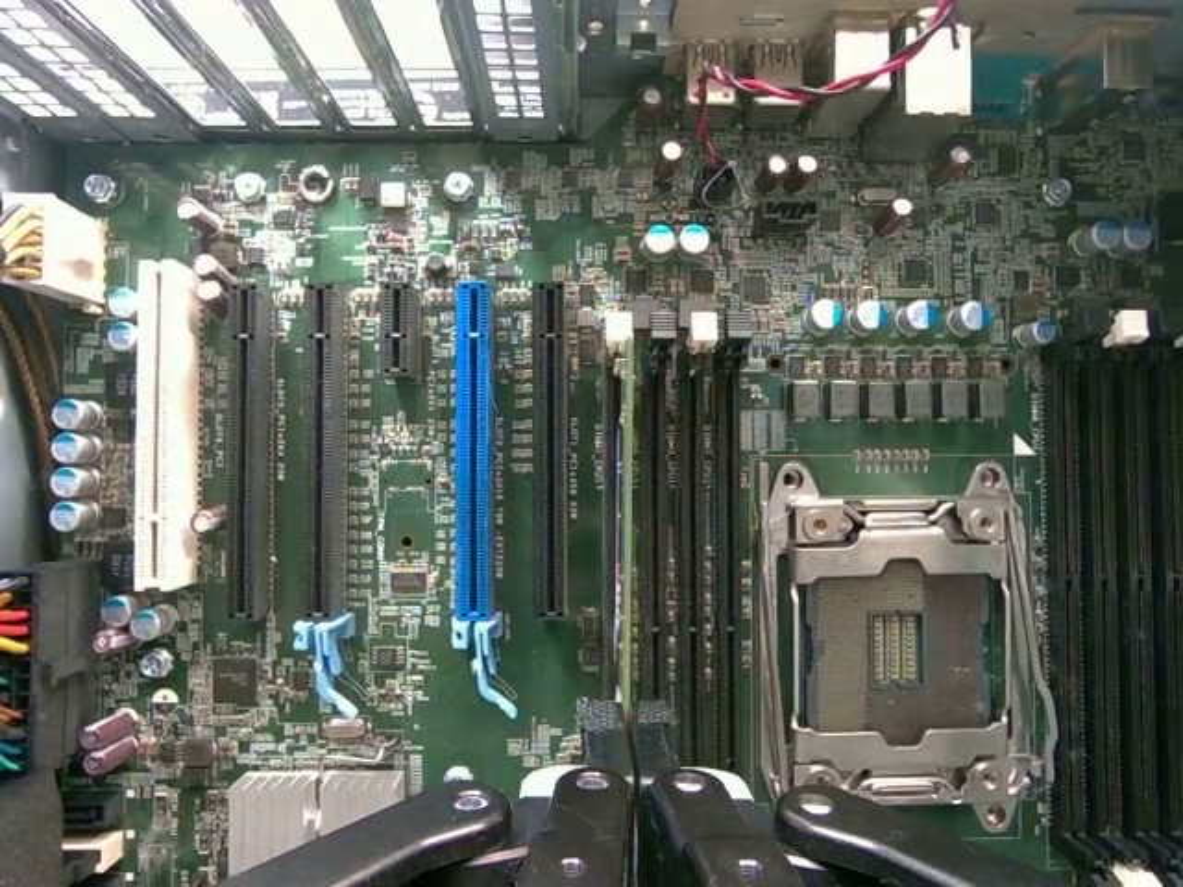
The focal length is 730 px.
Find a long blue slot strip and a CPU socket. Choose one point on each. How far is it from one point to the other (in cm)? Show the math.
Long blue slot strip: pixel (475, 446), depth ≈ 19.8 cm
CPU socket: pixel (897, 638), depth ≈ 20.1 cm
Offset in the image plane ≈ 12.8 cm
Depth offset = 20.1 - 19.8 = 0.3 cm
Total distance = √(offset in the image plane² + depth offset²) = √(12.8² + 0.3²) = 12.8 cm
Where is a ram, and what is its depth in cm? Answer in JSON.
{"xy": [614, 520], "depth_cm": 20.2}
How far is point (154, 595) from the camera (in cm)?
19.8
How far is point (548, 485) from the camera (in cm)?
19.9
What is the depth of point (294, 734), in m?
0.200
